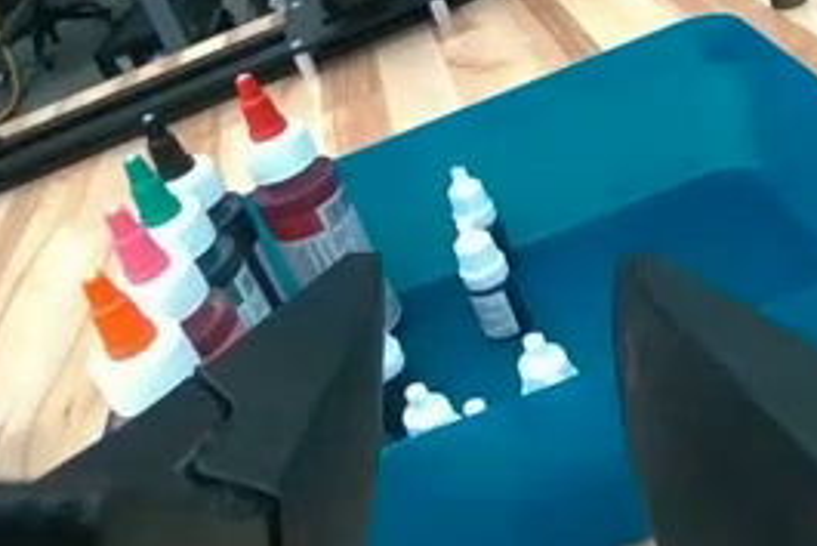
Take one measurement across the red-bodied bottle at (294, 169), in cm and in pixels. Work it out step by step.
Physical size ~ 2.8 cm
Edges: (258, 186), (325, 156)
Apparent size = sqrt((325 - 258)**2 + (186 - 156)**2) = 73 px
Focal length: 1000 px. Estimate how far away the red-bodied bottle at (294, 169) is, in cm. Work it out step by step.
Distance = focal length * physical size / apparent size = 1000 * 2.8 / 73 = 38.4 cm
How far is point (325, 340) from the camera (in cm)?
8.2
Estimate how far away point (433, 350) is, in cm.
39.6
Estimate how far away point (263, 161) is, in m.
0.384
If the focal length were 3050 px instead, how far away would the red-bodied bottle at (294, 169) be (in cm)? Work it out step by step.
Distance = focal length * physical size / apparent size = 3050 * 2.8 / 73 = 117.0 cm
